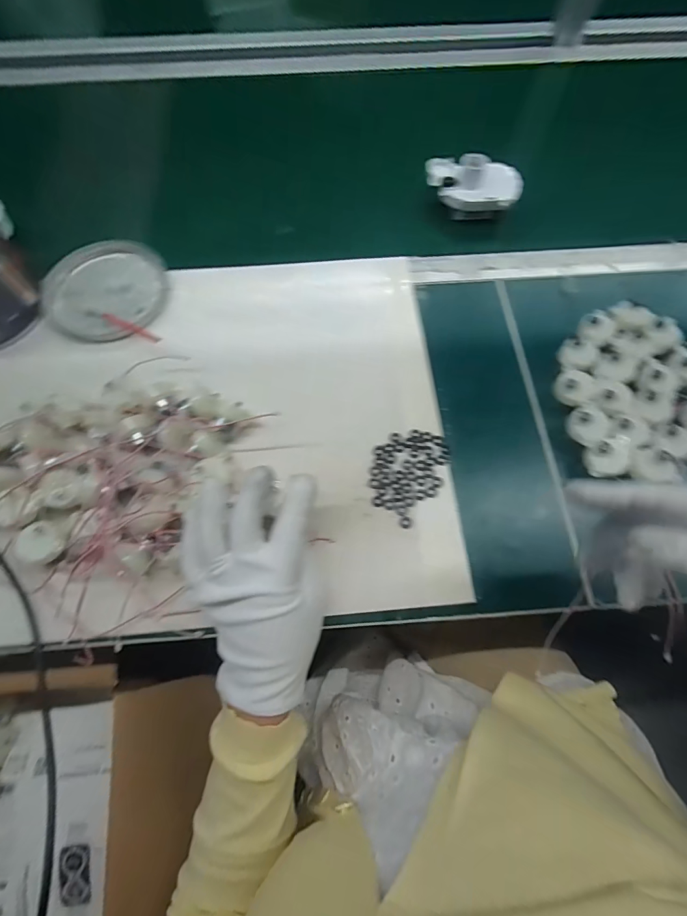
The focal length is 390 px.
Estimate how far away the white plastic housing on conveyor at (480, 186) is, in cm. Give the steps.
Edges: (427, 184), (524, 184)
Real size ≈ 11.6 cm
Apparent size = 524 − 427 = 97 px
Distance from the camera = focal length × real size / apparent size = 390 × 11.6 / 97 = 46.6 cm
